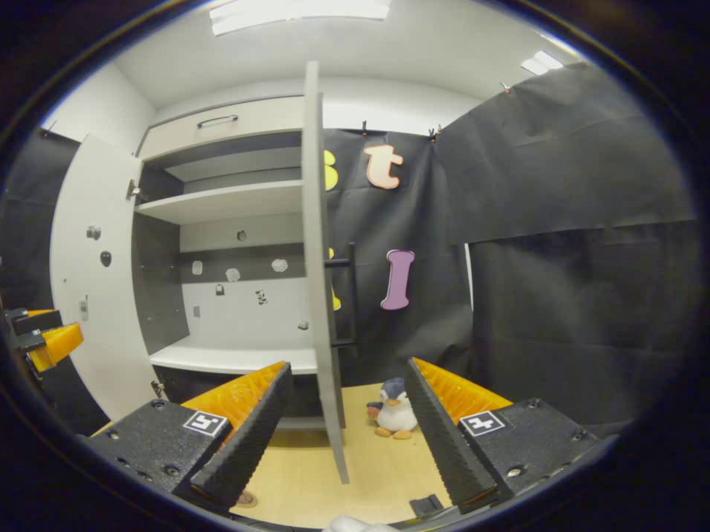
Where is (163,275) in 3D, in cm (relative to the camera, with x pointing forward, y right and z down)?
(54.2, -57.4, 2.7)

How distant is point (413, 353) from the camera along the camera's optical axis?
1058 millimetres

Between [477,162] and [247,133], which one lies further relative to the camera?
[477,162]

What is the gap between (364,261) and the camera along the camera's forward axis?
3.357 feet

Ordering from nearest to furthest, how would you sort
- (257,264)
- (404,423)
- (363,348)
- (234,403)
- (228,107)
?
1. (234,403)
2. (228,107)
3. (404,423)
4. (257,264)
5. (363,348)

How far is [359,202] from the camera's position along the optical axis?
40.57 inches

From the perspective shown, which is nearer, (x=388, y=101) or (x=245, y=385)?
(x=245, y=385)

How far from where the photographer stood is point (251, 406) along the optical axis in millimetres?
85

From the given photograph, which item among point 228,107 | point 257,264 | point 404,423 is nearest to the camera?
point 228,107

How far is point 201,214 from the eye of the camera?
0.582 metres

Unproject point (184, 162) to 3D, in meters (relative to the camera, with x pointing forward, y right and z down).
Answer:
(0.492, -0.488, -0.346)

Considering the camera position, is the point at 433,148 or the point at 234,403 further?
the point at 433,148

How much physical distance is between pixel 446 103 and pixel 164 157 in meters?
1.667

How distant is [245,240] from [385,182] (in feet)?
2.300

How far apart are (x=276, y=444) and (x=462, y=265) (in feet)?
3.743

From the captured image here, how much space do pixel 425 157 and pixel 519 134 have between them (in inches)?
22.14

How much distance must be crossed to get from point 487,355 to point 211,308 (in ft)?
3.770

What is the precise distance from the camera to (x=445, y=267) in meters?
1.078

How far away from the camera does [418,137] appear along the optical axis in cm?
109.3

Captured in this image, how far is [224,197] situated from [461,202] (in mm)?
971

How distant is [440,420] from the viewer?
0.076 metres

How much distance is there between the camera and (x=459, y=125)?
89.2 centimetres

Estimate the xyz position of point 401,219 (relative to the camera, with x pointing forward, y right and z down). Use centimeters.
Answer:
(105.2, 21.2, -24.3)
